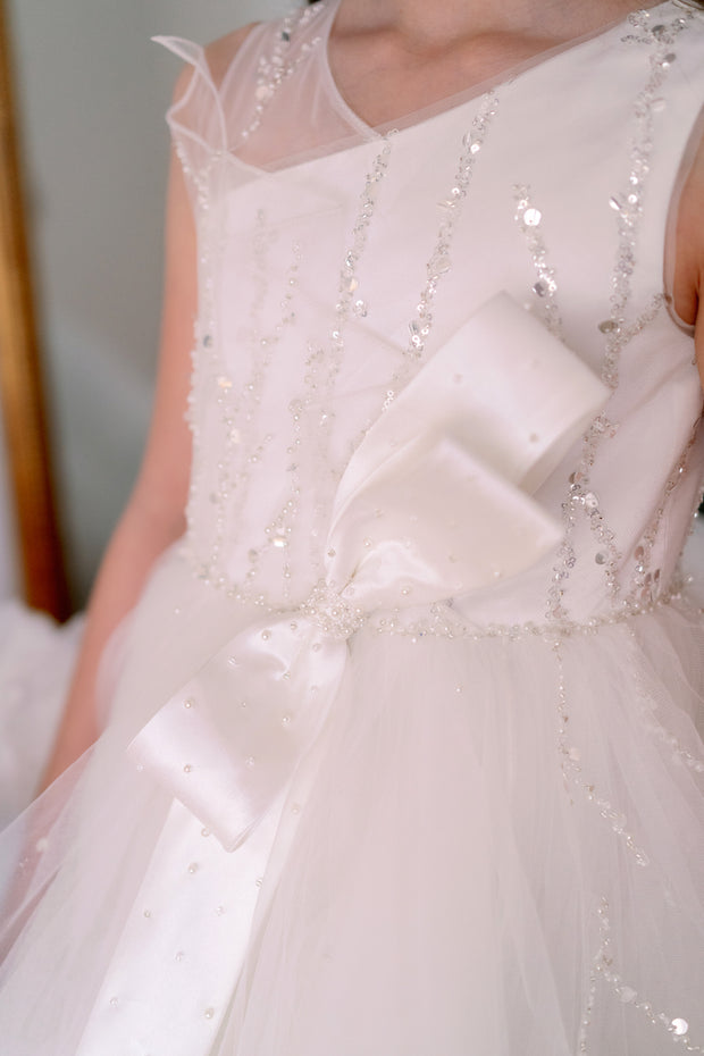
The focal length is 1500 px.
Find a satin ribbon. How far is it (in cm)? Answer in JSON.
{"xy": [383, 556], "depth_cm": 68.7}
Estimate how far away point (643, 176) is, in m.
0.686
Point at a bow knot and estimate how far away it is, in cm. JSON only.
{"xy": [333, 611], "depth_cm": 71.5}
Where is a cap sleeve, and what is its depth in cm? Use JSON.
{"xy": [195, 114], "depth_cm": 80.1}
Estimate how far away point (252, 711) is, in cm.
69.0
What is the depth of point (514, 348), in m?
0.651
